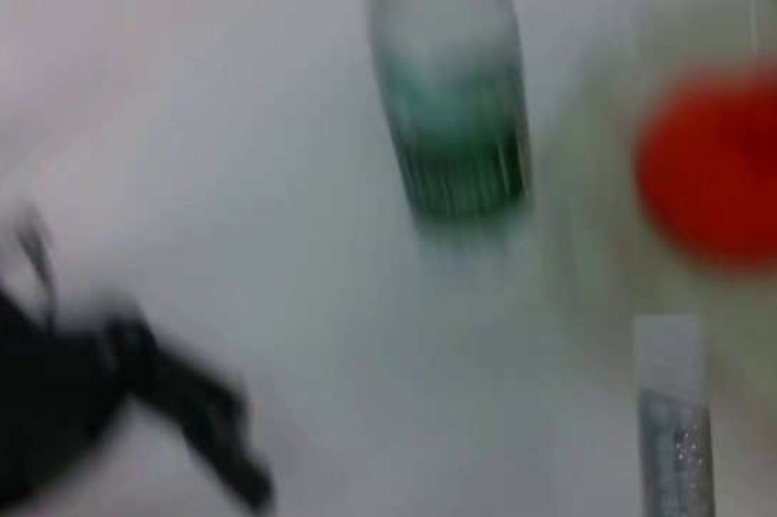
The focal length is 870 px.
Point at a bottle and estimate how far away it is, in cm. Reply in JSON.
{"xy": [451, 84], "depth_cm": 33.4}
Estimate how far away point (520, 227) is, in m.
0.44
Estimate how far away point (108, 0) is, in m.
0.62
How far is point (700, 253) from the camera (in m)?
0.38
